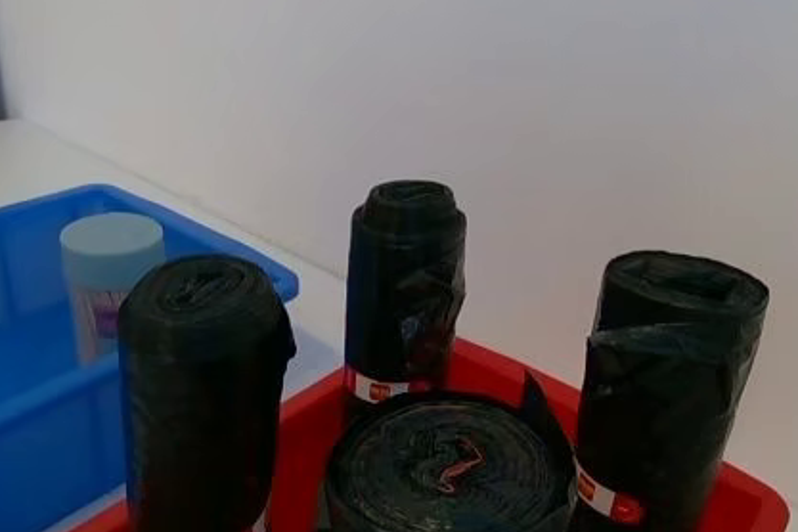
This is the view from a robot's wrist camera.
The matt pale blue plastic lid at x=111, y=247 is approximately 0.047 m in width.
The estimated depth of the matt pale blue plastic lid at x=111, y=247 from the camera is 0.367 m.
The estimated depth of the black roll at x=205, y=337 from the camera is 0.172 m.
